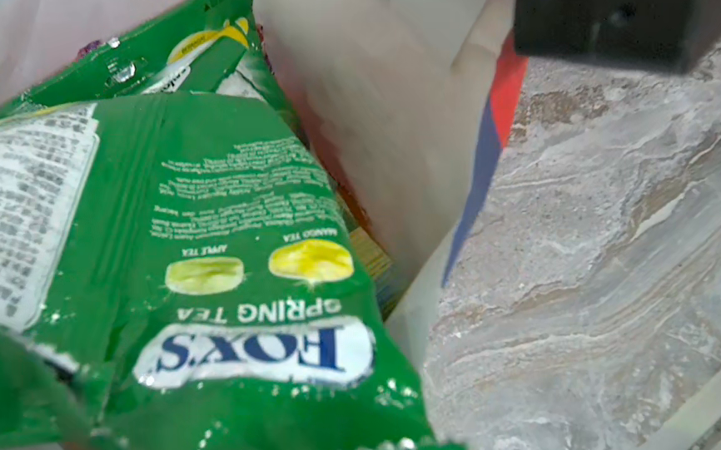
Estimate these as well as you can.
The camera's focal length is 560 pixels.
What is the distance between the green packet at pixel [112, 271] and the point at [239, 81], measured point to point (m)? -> Close to 0.125 meters.
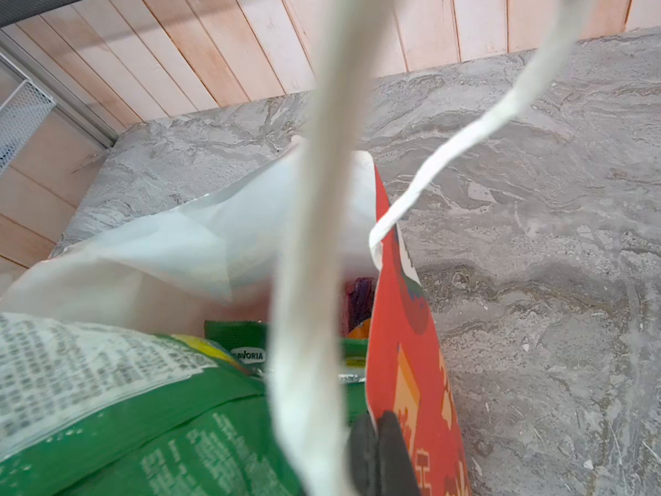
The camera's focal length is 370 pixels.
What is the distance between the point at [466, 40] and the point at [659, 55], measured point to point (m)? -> Close to 0.226 meters.
